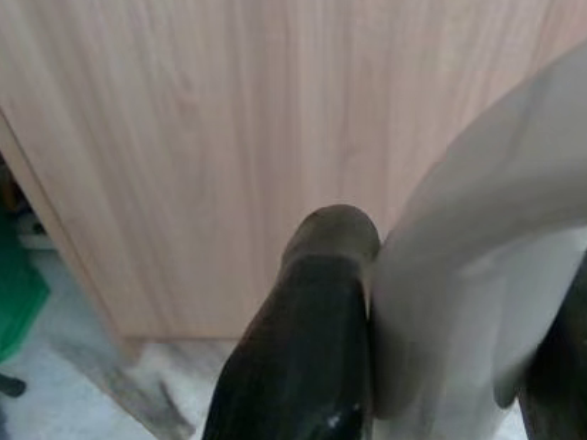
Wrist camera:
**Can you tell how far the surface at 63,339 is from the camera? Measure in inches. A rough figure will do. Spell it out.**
thirty-five inches

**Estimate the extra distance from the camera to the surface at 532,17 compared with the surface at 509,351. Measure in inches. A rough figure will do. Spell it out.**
thirteen inches

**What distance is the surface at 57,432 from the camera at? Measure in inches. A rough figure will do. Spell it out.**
thirty-one inches

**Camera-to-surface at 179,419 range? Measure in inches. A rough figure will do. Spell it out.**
thirty-one inches

